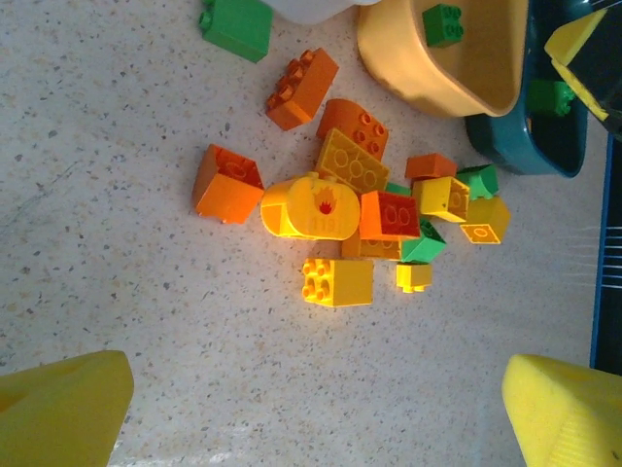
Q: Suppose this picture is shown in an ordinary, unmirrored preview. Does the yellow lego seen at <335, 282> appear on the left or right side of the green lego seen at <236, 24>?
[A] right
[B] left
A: [A]
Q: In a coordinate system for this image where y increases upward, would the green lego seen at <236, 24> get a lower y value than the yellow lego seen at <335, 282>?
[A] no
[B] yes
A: [A]
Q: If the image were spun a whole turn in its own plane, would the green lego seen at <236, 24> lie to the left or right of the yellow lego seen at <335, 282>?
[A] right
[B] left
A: [B]
